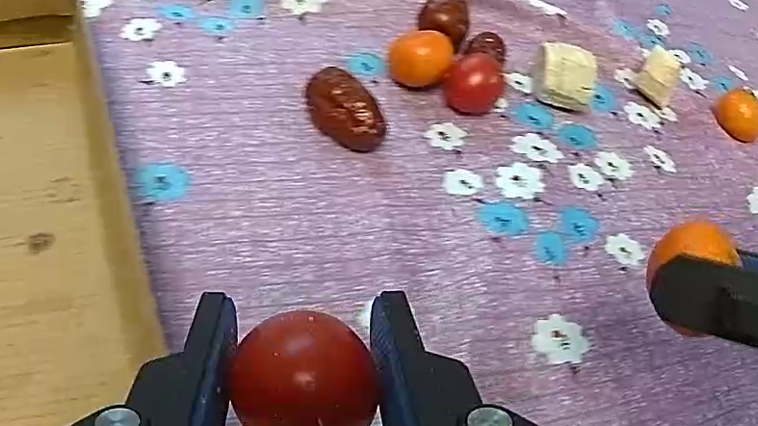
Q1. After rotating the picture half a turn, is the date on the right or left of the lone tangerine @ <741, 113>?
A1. right

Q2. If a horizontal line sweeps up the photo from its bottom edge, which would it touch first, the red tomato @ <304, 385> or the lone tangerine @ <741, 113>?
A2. the red tomato

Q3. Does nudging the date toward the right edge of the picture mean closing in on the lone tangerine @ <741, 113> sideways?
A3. yes

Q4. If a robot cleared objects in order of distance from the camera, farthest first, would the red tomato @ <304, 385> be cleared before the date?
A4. no

